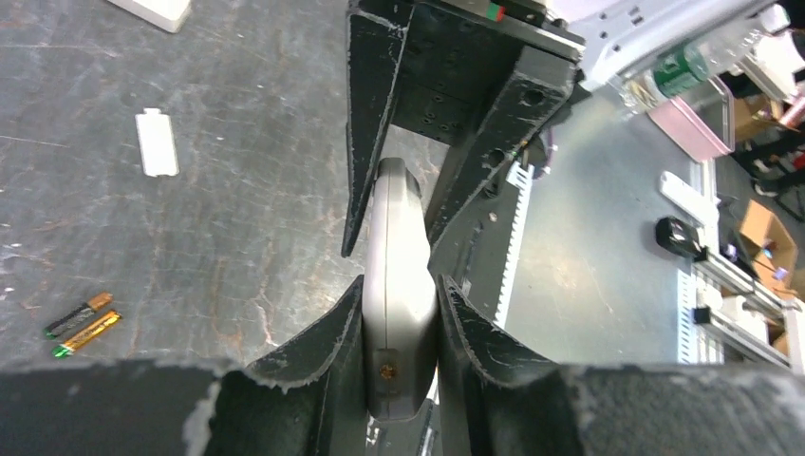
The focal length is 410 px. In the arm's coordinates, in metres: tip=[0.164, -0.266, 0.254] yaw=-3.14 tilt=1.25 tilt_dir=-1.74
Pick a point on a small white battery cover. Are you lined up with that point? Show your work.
Small white battery cover: pixel (155, 132)
Going straight down, the gripper lands at: (279, 330)
Gap right in the picture ≈ -0.120 m
Gap up in the picture ≈ 0.161 m
Picture right, in the arm's axes = (cos(yaw), sin(yaw)) = (cos(-3.14), sin(-3.14)) = (-1.000, -0.002)
Picture up, in the arm's axes = (-sin(yaw), cos(yaw)) = (0.002, -1.000)
Move = gap right × picture right + gap up × picture up = -0.120 × (-1.000, -0.002) + 0.161 × (0.002, -1.000) = (0.120, -0.161) m
Target = tip + move = (0.164, -0.266) + (0.120, -0.161) = (0.284, -0.427) m
Length of the move = √(0.120² + (-0.161)²) = 0.201 m
Lined up (within 0.02 m)? 0.201 ≥ 0.02, so no
